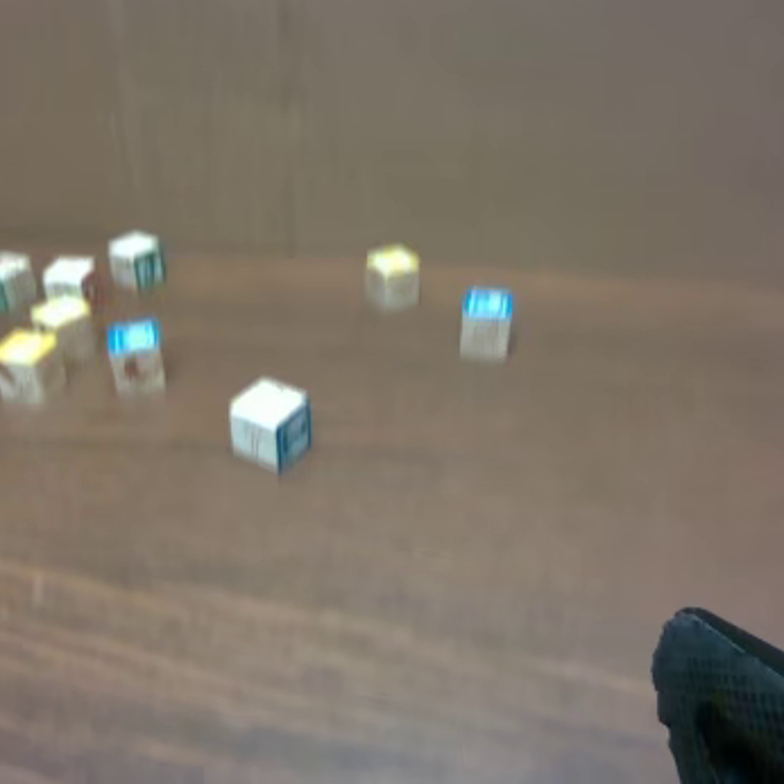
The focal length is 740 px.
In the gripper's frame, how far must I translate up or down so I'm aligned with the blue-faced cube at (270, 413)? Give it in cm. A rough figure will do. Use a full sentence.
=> For the arm to point straight at the blue-faced cube at (270, 413), its up/down shift in the gripper's frame is 10 cm down.
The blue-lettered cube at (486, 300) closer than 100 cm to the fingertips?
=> yes
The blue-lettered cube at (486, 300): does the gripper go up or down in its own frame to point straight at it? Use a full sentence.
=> To aim directly at the blue-lettered cube at (486, 300), the end effector must shift, in its own frame, down.
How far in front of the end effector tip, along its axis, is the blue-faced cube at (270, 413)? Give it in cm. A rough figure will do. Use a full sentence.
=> Along the tool axis, the blue-faced cube at (270, 413) sits beyond the tool tip by 26 cm.
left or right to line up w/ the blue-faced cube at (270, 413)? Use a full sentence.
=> Relative to the end effector, the blue-faced cube at (270, 413) falls on the left.
